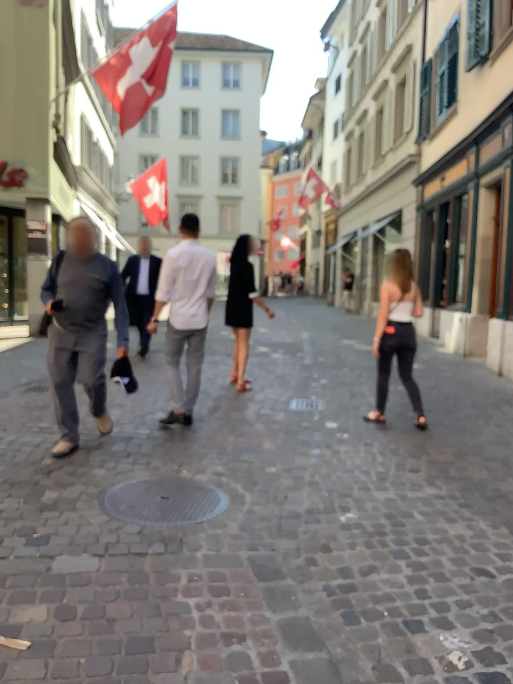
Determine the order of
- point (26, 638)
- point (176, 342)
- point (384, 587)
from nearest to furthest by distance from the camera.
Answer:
point (26, 638) → point (384, 587) → point (176, 342)

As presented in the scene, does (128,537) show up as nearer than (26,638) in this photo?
No

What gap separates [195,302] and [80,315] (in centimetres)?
103

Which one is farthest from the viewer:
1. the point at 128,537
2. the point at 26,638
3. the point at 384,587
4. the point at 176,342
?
the point at 176,342

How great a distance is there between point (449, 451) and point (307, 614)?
239 cm

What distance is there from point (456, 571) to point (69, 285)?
2.95 meters

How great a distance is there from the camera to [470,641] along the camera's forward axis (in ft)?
6.88

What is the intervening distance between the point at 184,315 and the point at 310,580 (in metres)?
2.68

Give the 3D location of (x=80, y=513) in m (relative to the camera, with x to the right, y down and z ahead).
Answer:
(-0.94, 0.92, 3.04)

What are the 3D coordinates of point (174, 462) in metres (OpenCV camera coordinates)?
(-0.57, 0.84, 3.93)

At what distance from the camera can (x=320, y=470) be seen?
386cm

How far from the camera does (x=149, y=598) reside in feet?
7.48

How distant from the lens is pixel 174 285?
4.72 meters

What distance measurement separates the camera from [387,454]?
420 cm

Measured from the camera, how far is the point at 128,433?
14.8ft

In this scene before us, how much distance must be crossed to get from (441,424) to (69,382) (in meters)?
3.09

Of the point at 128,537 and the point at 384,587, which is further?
the point at 128,537

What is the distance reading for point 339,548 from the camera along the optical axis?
2.78 metres

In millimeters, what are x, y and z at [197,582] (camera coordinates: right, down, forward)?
(-252, 1021, 2416)

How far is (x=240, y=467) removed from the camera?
3885mm

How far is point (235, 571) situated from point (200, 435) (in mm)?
2109

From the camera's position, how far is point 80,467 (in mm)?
3711
